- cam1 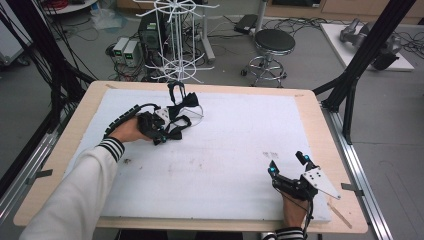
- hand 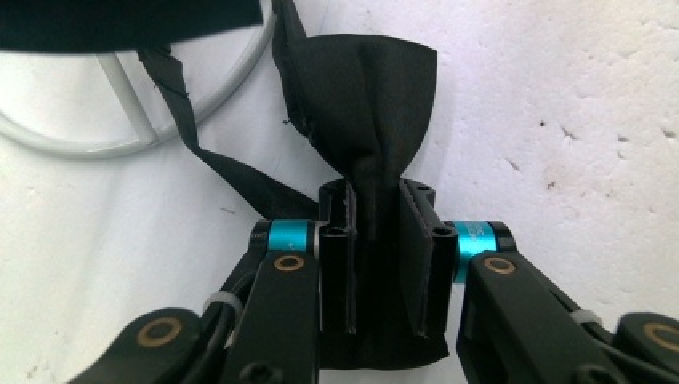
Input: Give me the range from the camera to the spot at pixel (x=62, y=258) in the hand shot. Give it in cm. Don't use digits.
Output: Twelve centimetres.
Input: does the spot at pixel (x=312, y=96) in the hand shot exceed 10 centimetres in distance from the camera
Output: No.
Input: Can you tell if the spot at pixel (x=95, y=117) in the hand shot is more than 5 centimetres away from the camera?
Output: Yes.
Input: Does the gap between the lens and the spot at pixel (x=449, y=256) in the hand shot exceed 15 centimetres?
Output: No.
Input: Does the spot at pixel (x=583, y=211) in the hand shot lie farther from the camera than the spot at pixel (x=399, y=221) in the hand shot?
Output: Yes.
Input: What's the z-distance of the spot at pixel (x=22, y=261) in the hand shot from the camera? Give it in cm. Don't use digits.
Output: Twelve centimetres.
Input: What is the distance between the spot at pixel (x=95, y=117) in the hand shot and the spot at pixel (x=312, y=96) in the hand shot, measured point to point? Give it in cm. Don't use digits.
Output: Ten centimetres.
